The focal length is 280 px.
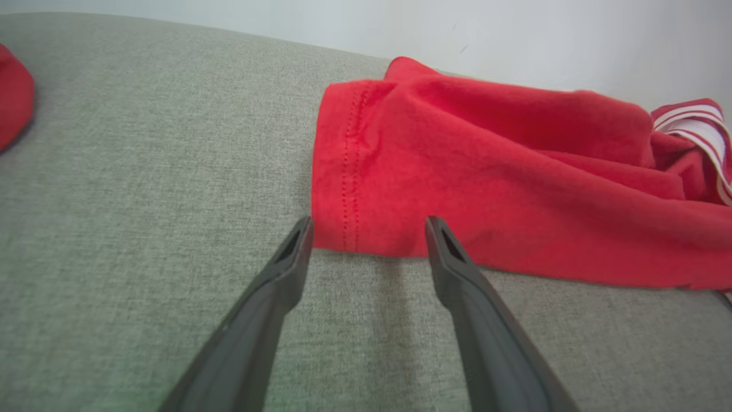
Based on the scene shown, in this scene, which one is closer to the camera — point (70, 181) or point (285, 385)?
point (285, 385)

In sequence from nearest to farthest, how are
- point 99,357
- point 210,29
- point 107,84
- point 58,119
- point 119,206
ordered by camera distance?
point 99,357 → point 119,206 → point 58,119 → point 107,84 → point 210,29

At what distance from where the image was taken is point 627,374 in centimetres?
11.6

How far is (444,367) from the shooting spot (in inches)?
3.98

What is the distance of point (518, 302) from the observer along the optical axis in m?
0.12

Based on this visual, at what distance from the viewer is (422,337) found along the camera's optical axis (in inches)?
4.15

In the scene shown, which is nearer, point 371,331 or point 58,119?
point 371,331

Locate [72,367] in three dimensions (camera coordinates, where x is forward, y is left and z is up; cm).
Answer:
(7.8, 8.6, -5.1)

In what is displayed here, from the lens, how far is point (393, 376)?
0.314ft

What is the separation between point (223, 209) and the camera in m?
0.12

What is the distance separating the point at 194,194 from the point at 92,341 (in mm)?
61

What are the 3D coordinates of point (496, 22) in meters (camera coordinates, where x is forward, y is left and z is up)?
(0.456, -0.222, 0.292)

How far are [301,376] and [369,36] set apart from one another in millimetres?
473

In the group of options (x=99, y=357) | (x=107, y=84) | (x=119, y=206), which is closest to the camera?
(x=99, y=357)

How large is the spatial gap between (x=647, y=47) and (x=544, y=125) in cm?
64.9

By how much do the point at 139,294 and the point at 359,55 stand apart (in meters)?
0.27

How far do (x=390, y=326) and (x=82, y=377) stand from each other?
0.10 m

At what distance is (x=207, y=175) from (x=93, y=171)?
4.7 centimetres

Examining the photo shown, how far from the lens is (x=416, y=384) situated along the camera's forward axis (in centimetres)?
9.6

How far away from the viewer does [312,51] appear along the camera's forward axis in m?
0.26

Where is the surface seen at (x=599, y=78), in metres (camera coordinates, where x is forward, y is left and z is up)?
(0.553, -0.487, 0.244)

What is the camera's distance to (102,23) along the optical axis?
227mm

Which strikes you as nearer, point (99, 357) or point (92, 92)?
point (99, 357)
